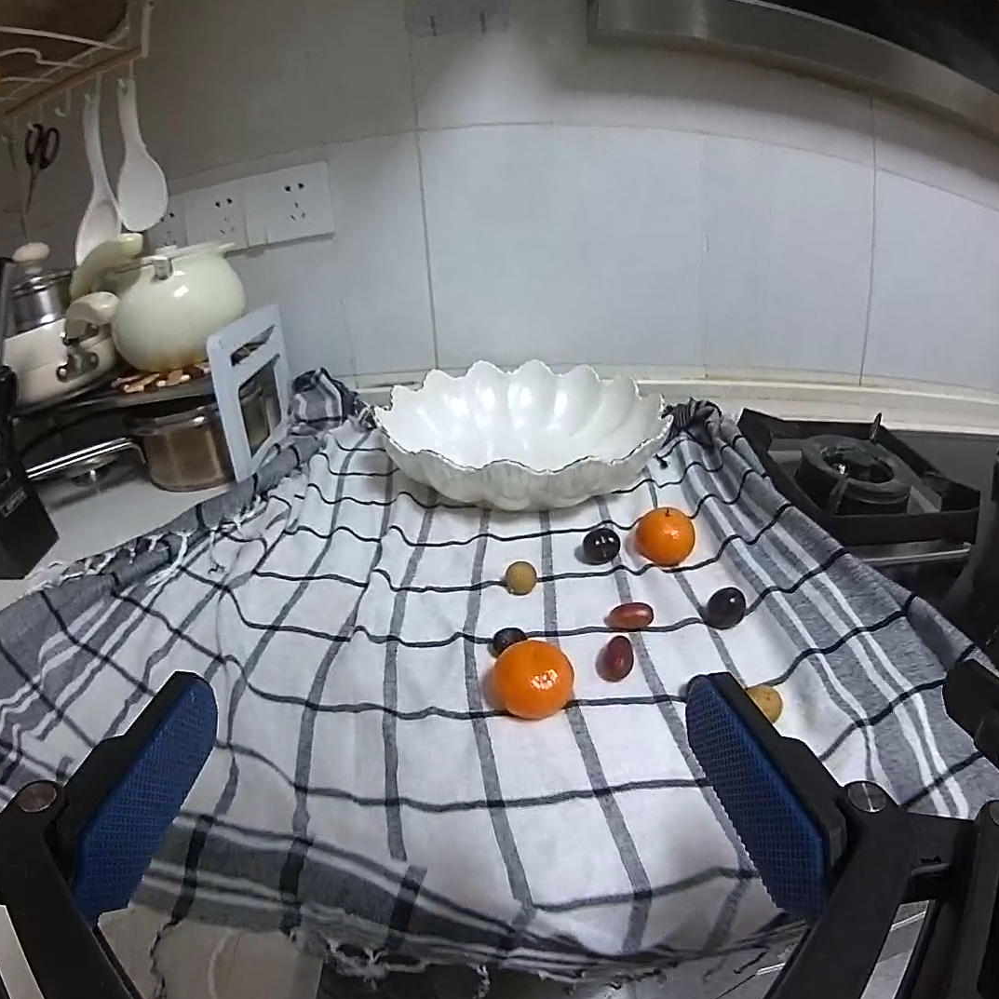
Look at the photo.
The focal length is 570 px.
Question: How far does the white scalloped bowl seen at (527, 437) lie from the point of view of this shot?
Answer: about 62 centimeters

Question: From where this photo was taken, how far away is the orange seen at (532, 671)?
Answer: about 29 centimeters

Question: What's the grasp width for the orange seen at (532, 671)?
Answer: about 4 centimeters

